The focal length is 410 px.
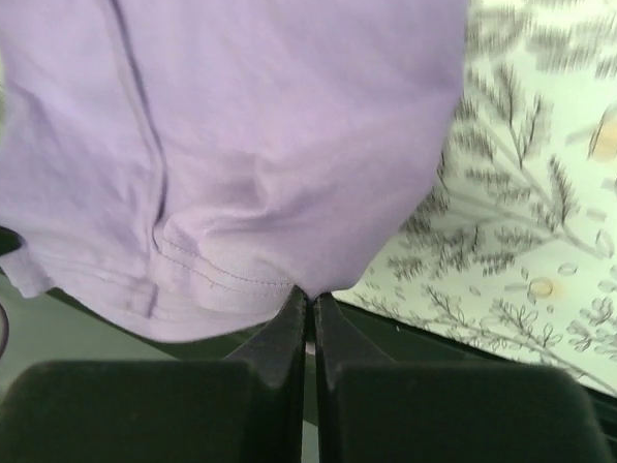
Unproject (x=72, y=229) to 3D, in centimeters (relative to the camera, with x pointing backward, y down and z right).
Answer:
(-24.0, -0.1, -13.9)

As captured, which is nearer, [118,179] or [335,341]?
[335,341]

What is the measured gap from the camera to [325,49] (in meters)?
0.162

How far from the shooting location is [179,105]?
0.196 m

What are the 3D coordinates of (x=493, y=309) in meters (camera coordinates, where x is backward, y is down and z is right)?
(-0.188, 0.037, 0.087)

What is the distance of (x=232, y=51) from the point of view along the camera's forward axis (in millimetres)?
176

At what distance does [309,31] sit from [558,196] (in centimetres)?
11.7

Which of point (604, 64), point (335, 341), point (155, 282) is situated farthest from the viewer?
point (155, 282)

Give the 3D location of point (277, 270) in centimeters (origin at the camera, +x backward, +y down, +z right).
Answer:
(-17.6, 1.7, -1.3)

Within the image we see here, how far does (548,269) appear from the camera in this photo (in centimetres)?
16.8

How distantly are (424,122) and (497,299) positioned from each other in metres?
0.089

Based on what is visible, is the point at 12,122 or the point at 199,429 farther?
the point at 12,122

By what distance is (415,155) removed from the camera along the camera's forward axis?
16.3 centimetres

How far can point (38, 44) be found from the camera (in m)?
0.215

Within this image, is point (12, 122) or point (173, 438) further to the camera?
point (12, 122)

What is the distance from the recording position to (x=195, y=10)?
17.5cm

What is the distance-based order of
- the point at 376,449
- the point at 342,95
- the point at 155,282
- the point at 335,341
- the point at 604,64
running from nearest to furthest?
1. the point at 376,449
2. the point at 335,341
3. the point at 604,64
4. the point at 342,95
5. the point at 155,282

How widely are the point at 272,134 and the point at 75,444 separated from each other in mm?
163

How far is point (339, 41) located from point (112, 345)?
1.145 feet

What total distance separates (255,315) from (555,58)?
16.0cm

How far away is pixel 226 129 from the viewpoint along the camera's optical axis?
0.190m

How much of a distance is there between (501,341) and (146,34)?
22.2 centimetres

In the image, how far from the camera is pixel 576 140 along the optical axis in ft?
0.472
